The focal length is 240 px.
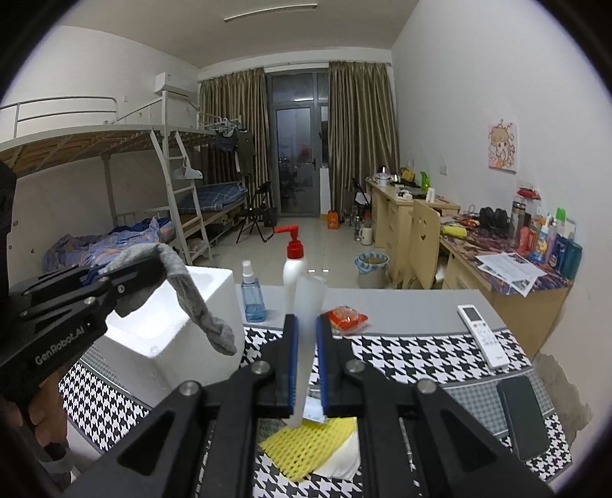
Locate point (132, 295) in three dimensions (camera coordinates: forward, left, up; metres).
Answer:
(0.122, 0.114, -0.023)

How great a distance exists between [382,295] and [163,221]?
197.3 cm

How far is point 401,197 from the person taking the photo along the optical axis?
173.0cm

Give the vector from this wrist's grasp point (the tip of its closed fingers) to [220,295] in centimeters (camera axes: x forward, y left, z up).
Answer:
(15.9, 11.3, -0.7)

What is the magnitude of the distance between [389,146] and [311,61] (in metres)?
1.95

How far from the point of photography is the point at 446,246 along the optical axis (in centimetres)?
86.3

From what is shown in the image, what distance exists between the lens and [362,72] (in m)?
2.78

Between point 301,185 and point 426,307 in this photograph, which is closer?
point 426,307

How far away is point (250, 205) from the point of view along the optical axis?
3825 millimetres

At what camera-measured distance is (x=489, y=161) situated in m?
1.10

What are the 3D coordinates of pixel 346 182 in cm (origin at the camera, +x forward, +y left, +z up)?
(356.8, -63.4, 126.6)

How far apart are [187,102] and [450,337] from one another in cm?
446.5

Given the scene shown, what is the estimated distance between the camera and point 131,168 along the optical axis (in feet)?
6.97

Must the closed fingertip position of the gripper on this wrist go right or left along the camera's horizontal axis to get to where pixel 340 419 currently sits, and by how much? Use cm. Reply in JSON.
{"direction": "right", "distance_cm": 4.0}

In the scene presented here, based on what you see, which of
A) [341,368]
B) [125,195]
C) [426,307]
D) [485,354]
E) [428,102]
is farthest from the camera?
[125,195]

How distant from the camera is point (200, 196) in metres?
3.21

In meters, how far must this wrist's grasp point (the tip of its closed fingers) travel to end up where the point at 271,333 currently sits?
0.33

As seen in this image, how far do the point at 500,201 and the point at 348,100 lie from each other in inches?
116.63

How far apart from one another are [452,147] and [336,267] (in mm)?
1621

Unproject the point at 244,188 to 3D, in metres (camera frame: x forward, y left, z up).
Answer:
(3.590, 0.997, 1.179)

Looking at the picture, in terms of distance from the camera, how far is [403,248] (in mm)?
1764

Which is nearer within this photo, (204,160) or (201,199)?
(201,199)

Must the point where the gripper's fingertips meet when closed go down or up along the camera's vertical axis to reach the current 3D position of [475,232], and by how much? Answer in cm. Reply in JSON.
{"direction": "up", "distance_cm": 18.5}

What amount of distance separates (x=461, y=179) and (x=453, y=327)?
66.02 inches

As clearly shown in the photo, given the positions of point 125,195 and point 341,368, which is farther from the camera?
point 125,195

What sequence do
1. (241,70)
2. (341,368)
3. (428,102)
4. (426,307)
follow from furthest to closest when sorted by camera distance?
(241,70)
(428,102)
(426,307)
(341,368)

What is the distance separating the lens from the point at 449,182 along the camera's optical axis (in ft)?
5.75
